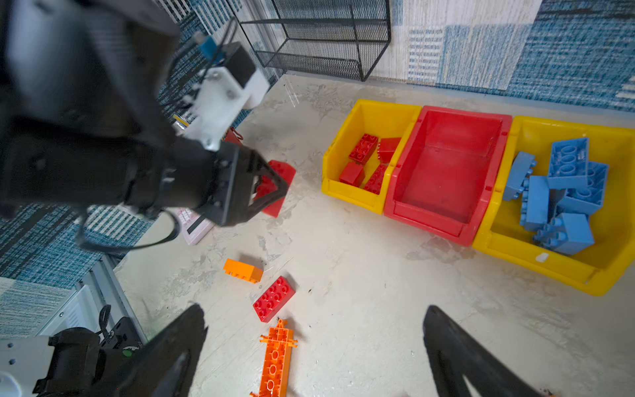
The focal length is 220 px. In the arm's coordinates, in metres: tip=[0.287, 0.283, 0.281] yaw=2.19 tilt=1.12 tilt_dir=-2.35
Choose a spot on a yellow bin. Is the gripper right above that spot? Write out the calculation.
Yellow bin: pixel (534, 130)
Spot straight below the gripper: (376, 355)
Gap right in the picture: about 0.255 m
Gap up in the picture: about 0.236 m
Picture right, in the arm's axes = (cos(yaw), sin(yaw)) = (cos(2.19), sin(2.19)) = (-0.580, 0.814)
Picture up, in the arm's axes = (-sin(yaw), cos(yaw)) = (-0.814, -0.580)
Move = gap right * picture right + gap up * picture up = 0.255 * (-0.580, 0.814) + 0.236 * (-0.814, -0.580) = (-0.340, 0.071) m
Goal = tip + move = (0.287, 0.283) + (-0.340, 0.071) = (-0.053, 0.354) m
Length of the move = sqrt((-0.340)^2 + 0.071^2) = 0.347 m
Lined up (within 0.02 m)? 0.347 >= 0.02, so no
